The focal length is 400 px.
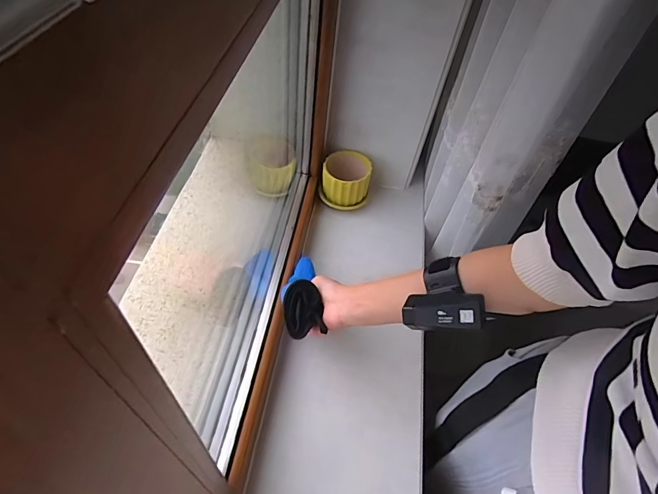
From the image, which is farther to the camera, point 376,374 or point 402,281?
point 376,374

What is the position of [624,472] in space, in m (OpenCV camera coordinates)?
(0.202, 0.155, 0.271)

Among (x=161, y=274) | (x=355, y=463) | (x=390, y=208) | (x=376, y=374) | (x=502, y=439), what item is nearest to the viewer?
(x=502, y=439)

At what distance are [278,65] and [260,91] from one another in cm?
6.4

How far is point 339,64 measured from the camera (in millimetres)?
623

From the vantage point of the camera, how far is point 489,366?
0.50m

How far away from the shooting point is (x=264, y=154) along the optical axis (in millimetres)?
722

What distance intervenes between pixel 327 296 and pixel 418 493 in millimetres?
255

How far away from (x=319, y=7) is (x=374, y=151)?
281 mm

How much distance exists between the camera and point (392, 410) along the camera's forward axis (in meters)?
0.52

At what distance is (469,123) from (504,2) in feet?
0.49

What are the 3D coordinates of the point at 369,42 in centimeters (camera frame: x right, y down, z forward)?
(6.1, -30.6, 60.2)

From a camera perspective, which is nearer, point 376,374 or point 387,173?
point 376,374

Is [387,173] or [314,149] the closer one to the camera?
[314,149]

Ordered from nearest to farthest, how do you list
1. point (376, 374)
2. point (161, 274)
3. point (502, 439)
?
1. point (502, 439)
2. point (376, 374)
3. point (161, 274)

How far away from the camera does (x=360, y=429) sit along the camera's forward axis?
516mm

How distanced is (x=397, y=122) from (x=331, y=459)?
1.802 feet

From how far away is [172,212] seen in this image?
2.456 ft

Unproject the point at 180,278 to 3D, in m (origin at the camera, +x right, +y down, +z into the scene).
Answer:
(-0.242, 0.050, 0.659)

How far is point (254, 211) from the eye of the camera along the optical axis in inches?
29.00

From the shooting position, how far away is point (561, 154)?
1.898 feet

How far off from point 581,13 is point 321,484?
1.913 ft

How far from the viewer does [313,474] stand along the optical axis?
491 mm
